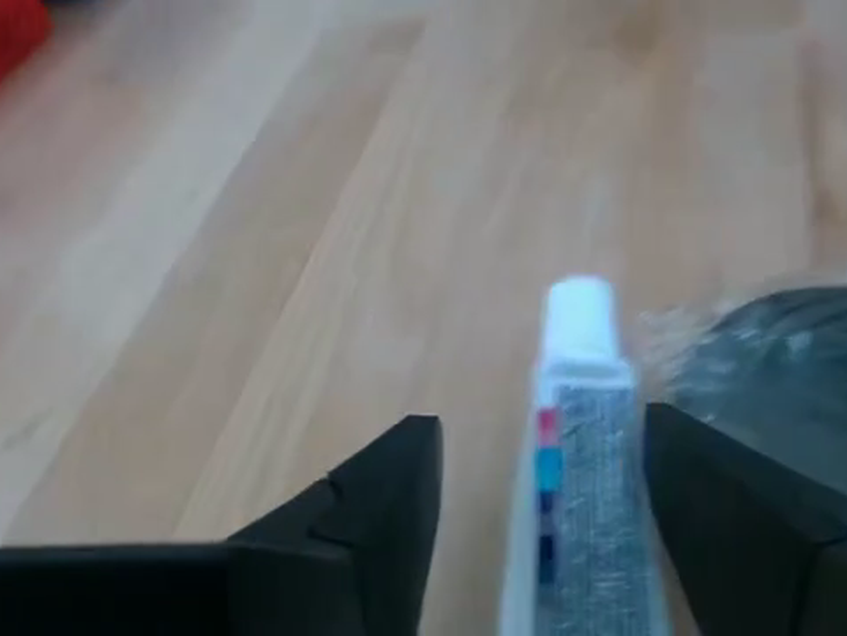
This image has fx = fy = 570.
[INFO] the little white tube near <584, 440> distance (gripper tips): 1 cm.
